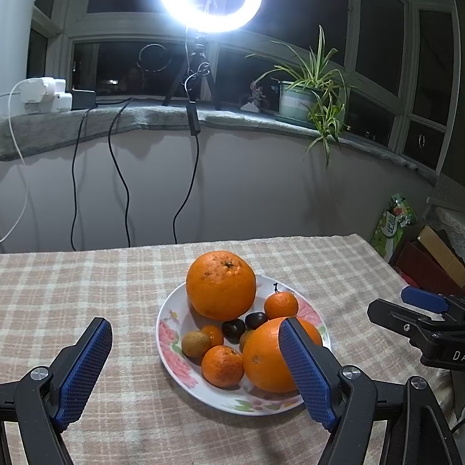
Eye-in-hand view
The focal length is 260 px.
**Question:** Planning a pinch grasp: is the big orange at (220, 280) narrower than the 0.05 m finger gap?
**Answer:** Nope.

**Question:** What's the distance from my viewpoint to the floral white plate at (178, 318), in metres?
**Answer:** Estimated at 0.256 m.

